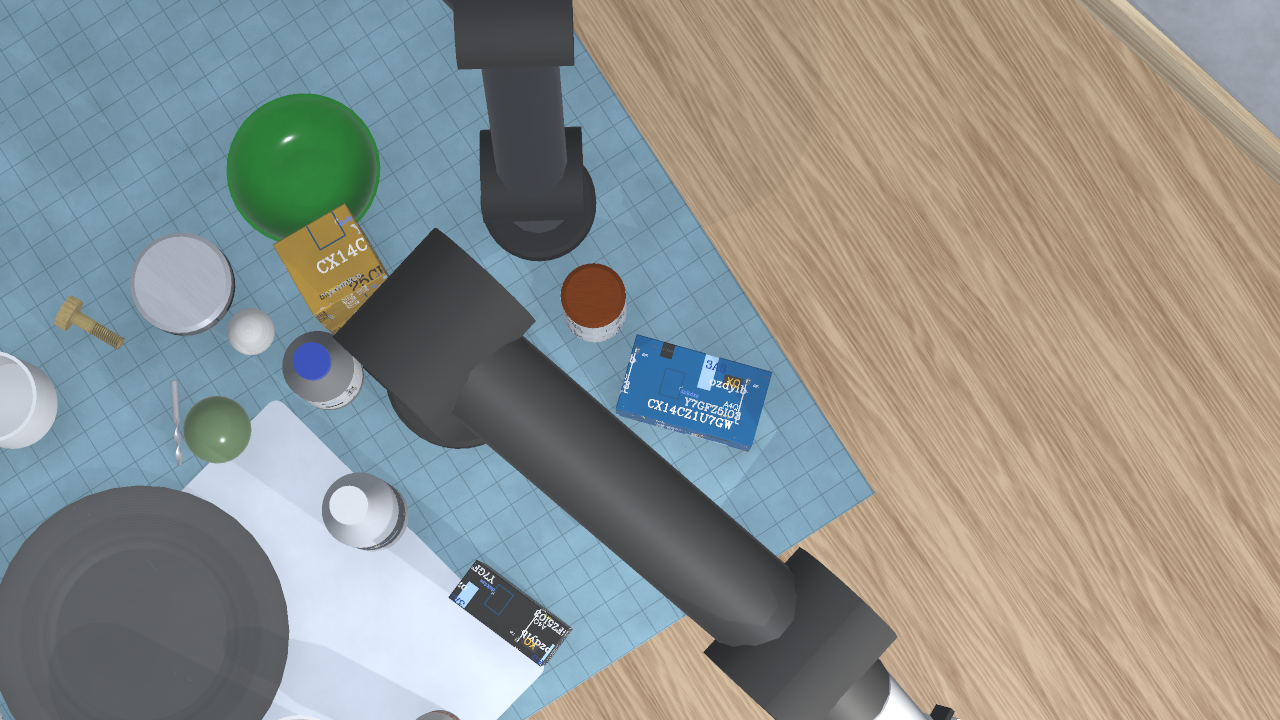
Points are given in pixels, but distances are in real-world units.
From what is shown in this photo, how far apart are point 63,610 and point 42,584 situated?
1.11 inches

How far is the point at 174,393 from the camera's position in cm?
266.9

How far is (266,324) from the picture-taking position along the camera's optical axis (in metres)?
2.648

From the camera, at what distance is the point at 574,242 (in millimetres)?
2655

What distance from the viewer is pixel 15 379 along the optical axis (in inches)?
105.20

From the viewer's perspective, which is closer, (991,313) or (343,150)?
(343,150)

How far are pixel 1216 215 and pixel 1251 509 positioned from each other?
315mm

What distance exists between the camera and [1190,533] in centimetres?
333.2

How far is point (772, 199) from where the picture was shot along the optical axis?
11.027 ft

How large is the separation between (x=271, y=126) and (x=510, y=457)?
63.9 cm

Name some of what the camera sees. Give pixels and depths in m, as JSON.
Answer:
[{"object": "box", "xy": [510, 613], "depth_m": 2.477}]

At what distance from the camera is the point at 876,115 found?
3.369 meters

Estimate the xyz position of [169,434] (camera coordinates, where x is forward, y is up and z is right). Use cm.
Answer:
(267.3, -6.3, -39.9)

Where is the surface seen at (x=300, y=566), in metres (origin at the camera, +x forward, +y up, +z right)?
(2.662, -0.174, -0.287)

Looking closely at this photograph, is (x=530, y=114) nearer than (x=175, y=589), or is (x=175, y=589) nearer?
(x=530, y=114)

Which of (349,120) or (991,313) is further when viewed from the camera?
(991,313)

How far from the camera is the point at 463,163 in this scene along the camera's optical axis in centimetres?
269.3

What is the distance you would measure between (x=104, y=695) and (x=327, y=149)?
0.498 m
